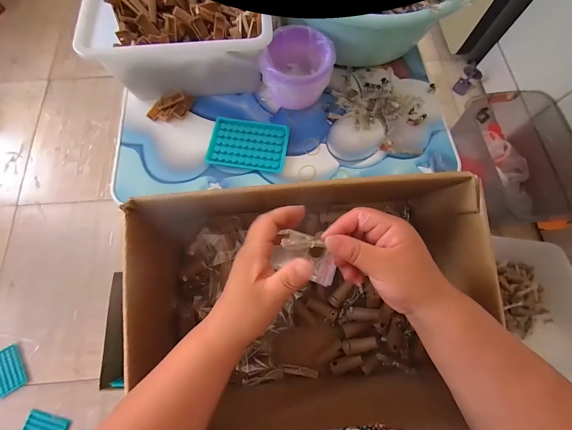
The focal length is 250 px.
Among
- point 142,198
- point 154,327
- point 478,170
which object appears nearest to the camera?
point 142,198

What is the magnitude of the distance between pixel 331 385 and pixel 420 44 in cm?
148.8

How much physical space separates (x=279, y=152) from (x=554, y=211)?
104.8 centimetres

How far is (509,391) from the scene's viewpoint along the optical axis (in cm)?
20.0

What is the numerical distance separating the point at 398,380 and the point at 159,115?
1.884ft

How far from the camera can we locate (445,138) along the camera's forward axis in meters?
0.449

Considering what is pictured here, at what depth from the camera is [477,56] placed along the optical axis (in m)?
1.170

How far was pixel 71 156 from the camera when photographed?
3.536 ft

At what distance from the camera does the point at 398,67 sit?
50.5 centimetres

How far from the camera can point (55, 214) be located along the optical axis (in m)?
0.961

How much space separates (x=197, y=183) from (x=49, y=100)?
1.243 metres

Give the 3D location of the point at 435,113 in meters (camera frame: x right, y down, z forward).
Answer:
(0.272, -0.184, 0.458)

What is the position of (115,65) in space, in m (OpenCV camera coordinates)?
(-0.274, -0.240, 0.405)

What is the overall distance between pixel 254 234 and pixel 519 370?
0.813ft

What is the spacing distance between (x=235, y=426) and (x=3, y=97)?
1.748 m

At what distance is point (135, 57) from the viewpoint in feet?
1.277

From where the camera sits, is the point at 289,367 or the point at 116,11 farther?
the point at 116,11

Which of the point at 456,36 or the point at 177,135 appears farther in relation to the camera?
the point at 456,36

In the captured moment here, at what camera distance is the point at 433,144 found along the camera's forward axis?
45.1cm

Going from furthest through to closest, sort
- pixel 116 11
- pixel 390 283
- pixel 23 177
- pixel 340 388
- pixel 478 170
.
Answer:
pixel 23 177
pixel 478 170
pixel 116 11
pixel 340 388
pixel 390 283

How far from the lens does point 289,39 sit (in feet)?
1.377

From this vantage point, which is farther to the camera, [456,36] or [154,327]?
[456,36]

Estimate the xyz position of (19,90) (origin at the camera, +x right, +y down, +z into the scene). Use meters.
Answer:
(-1.248, -0.580, 1.179)
